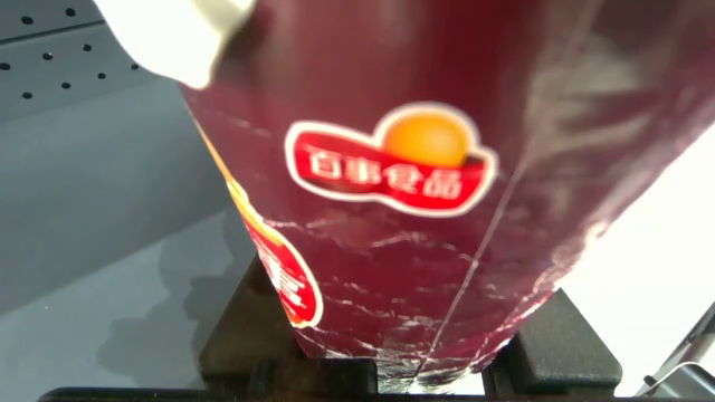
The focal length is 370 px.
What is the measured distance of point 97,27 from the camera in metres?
0.26

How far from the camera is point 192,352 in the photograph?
0.20 m
